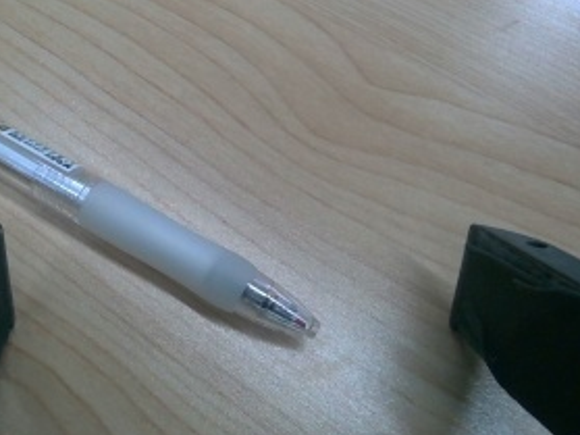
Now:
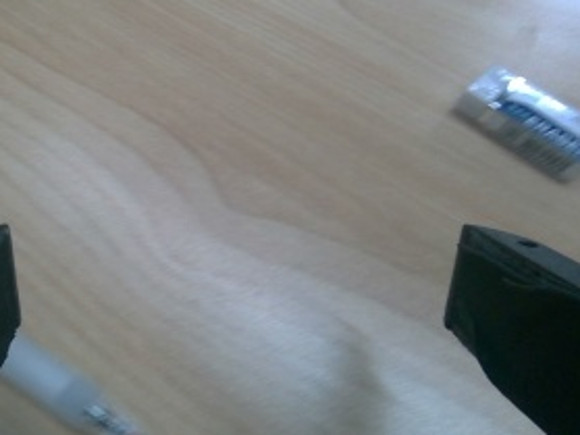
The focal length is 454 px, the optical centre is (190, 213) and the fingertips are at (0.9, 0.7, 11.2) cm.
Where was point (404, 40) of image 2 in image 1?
out of view
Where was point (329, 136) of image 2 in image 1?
[472, 15]
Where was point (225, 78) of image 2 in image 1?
out of view
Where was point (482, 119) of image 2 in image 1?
out of view
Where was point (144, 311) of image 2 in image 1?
[285, 188]
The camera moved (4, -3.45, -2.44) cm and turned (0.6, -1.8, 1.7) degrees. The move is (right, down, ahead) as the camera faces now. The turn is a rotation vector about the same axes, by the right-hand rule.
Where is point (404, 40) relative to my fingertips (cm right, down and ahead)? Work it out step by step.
Same point in image 1: out of view, so can't triangulate
Depth by eye ≈ 17.9 cm
Right of the camera = (x - centre x) * depth / focal length = (404 - 190) * 17.9 / 454 = 8.4 cm
Down from the camera = (y - centre y) * depth / focal length = (40 - 213) * 17.9 / 454 = -6.8 cm
Offset = (right, down, depth) - fingertips = (8.4, -6.8, 17.9) - (0.9, 0.7, 11.2) = (7.5, -7.5, 6.7) cm
Is that point where the fingertips would close? no
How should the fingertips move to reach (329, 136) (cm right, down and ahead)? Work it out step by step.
Same point in image 1: (472, 15)
Lens distortion: small
Without the rotation = (472, 15) rotated by (-0.6, 1.8, -1.7) degrees = (485, 8)
Disparity in x = 485 - 329 = 156 px
Pixels from centre = 485 - 190 = 295 px
Depth = (focal length * move right - pixels from centre * move ahead) / disparity = (454 * 4 - 295 * (-2.44)) / 156 = (1816 - (-719.8)) / 156 = 2535.8 / 156 = 16.3 cm
Right of the camera = (x - centre x) * depth / focal length = (329 - 190) * 16.3 / 454 = 5.0 cm
Down from the camera = (y - centre y) * depth / focal length = (136 - 213) * 16.3 / 454 = -2.8 cm
Offset = (right, down, depth) - fingertips = (5.0, -2.8, 16.3) - (0.9, 0.7, 11.2) = (4.1, -3.5, 5.1) cm
Is that point where the fingertips would close? no
